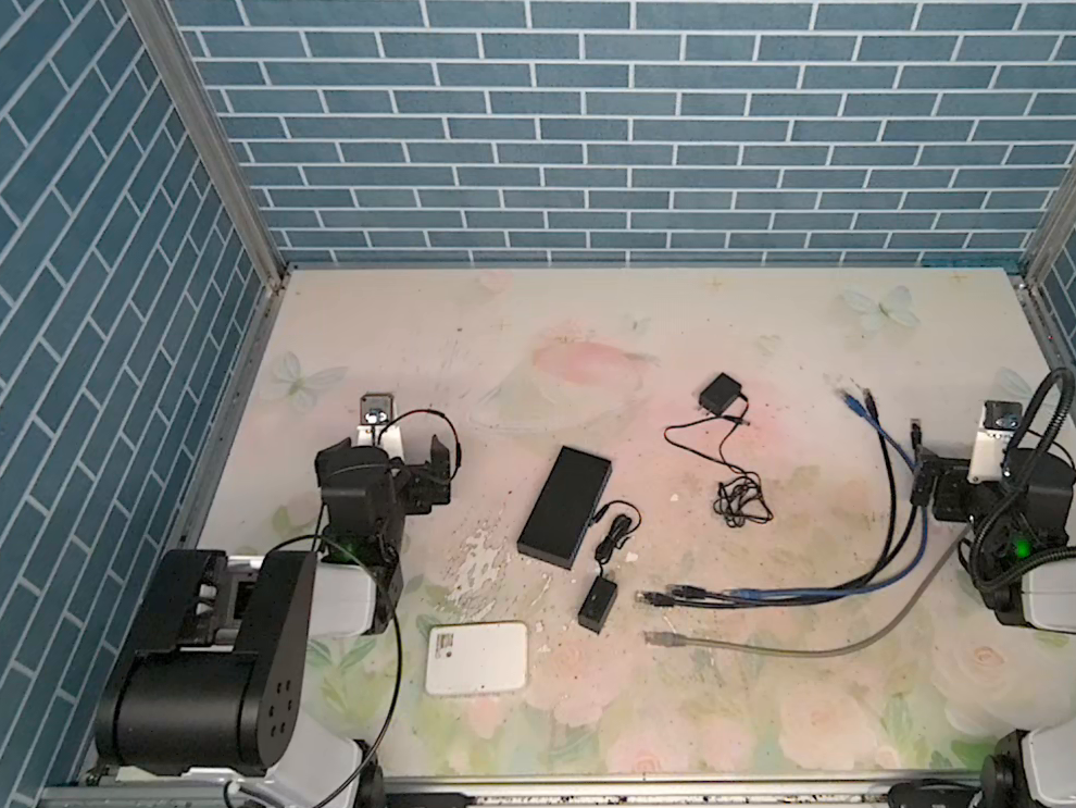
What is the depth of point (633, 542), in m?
0.945
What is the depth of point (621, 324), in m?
1.173
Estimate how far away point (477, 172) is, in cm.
114.5
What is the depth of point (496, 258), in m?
1.281
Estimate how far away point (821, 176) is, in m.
1.150
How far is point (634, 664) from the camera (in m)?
0.860
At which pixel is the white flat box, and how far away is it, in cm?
(460, 656), 84.4 cm
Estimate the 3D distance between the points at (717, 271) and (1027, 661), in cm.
66.3
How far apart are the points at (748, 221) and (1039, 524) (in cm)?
61.9
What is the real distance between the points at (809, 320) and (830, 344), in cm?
4.8
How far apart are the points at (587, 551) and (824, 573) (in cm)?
27.7
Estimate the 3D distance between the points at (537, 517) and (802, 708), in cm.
35.7
